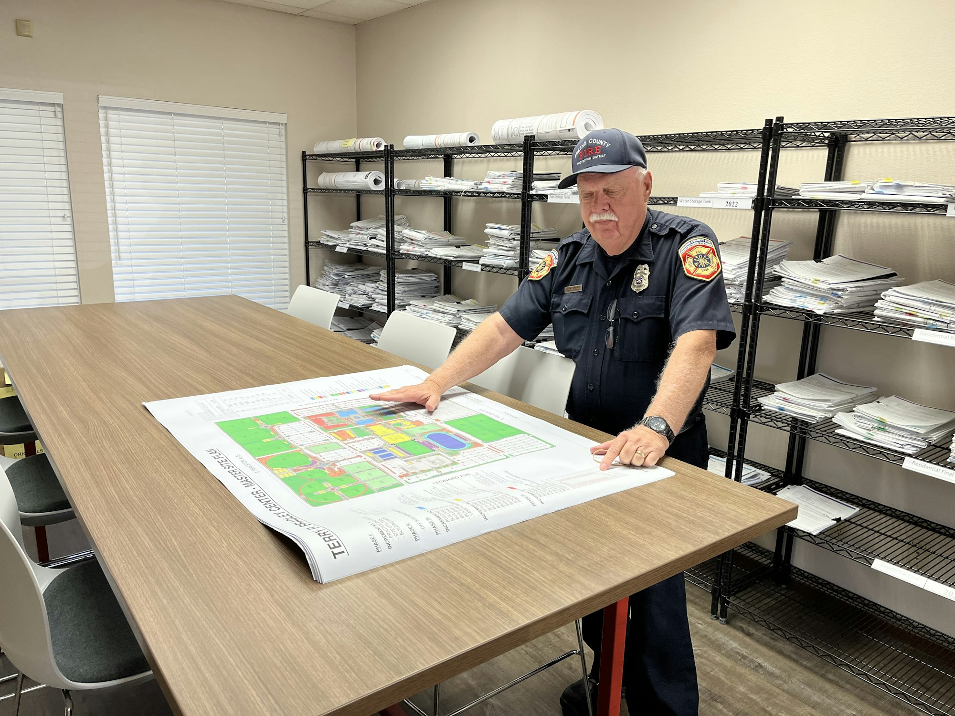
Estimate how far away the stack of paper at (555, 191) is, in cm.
312.5
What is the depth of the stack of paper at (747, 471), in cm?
264.8
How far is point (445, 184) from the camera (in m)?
3.840
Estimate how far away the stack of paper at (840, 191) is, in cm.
216.2
